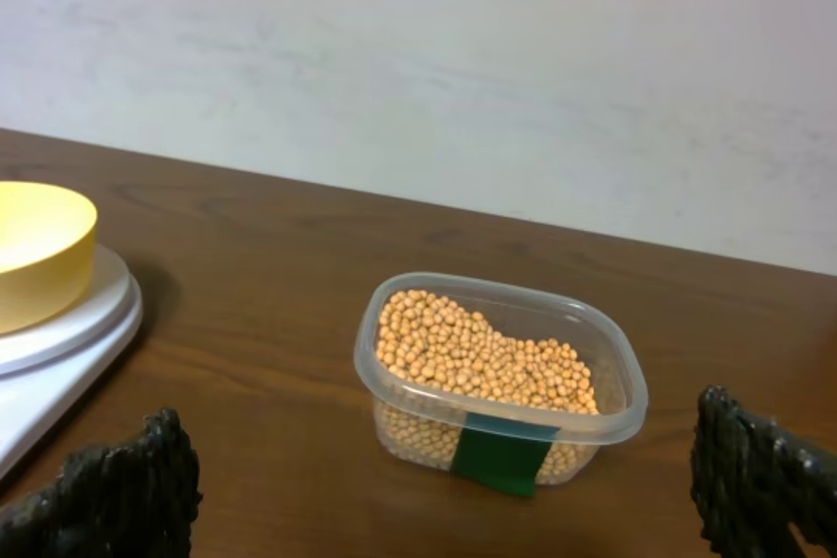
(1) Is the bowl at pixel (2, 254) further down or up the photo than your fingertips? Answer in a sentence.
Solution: The bowl at pixel (2, 254) is further up in the photo.
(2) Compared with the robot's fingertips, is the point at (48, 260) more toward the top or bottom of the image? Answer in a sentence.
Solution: The point at (48, 260) is closer to the top edge than the robot's fingertips.
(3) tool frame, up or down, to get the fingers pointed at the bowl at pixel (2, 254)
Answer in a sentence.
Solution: For pointing at the bowl at pixel (2, 254), the required vertical shift in the gripper frame is down.
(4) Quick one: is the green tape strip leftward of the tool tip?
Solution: No
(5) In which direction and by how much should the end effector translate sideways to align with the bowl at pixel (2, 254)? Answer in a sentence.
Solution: Compared with the fingertips, the bowl sits off to the side by 27.6 cm left.
